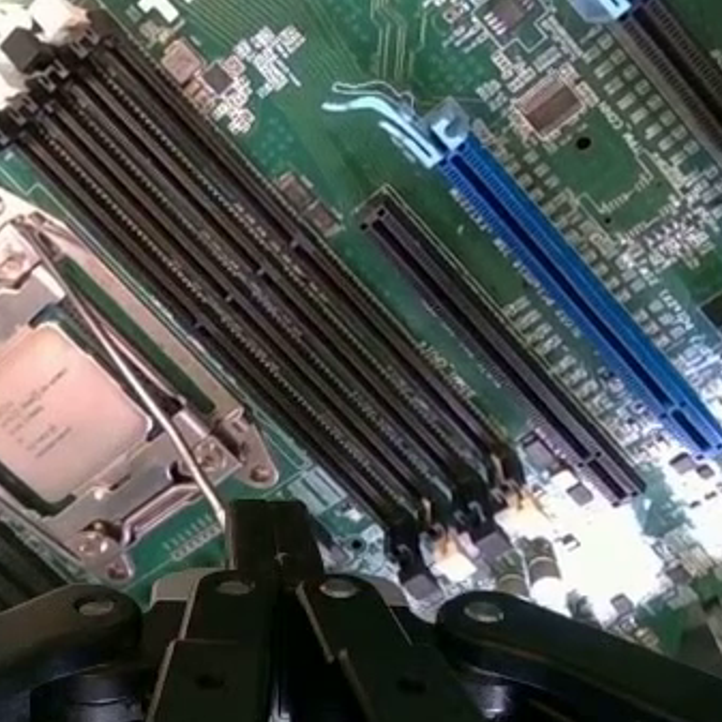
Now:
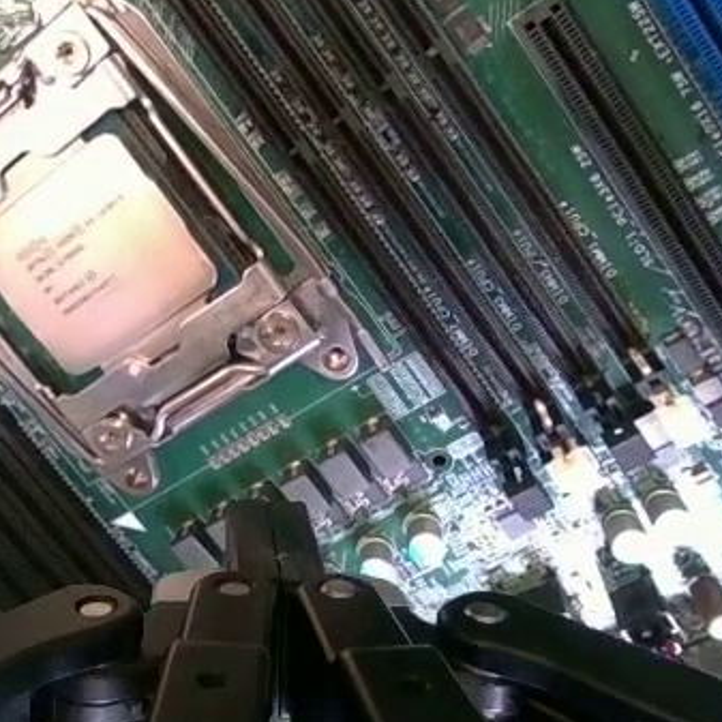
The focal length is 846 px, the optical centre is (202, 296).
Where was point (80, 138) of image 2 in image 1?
[28, 326]
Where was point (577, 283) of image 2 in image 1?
[440, 407]
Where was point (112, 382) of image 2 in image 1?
[83, 505]
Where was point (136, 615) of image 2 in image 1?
on the gripper
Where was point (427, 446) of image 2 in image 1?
[344, 534]
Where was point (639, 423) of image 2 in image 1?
[500, 517]
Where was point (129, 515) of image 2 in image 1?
hidden
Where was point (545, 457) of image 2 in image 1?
[431, 546]
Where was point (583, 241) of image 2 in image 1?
[443, 371]
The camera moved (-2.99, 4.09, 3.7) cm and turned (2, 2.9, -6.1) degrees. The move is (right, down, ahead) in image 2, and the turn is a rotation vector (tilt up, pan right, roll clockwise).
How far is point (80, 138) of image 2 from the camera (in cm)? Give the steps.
In image 1: (28, 326)
Lens distortion: small
With the camera's turn undone = (28, 326) rotated by (-2, -2.9, 6.1) degrees = (-21, 335)
Parallax in y = 335 - 138 = 197 px
Pixels from centre = 335 - 296 = 39 px
Depth = (focal length × move down - pixels from centre × move ahead) / parallax = (846 × 4.09 - 39 × 3.7) / 197 = (3460.14 - 144.3) / 197 = 3315.84 / 197 = 16.8 cm
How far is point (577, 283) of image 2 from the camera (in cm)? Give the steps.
In image 1: (440, 407)
Lens distortion: small
With the camera's turn undone = (440, 407) rotated by (-2, -2.9, 6.1) degrees = (381, 458)
Parallax in x = 381 - 577 = -196 px
Pixels from centre = 381 - 202 = 179 px
Depth = (focal length × move right - pixels from centre × move ahead) / parallax = (846 × (-2.99) - 179 × 3.7) / (-196) = (-2529.54 - 662.3) / (-196) = -3191.84 / (-196) = 16.3 cm
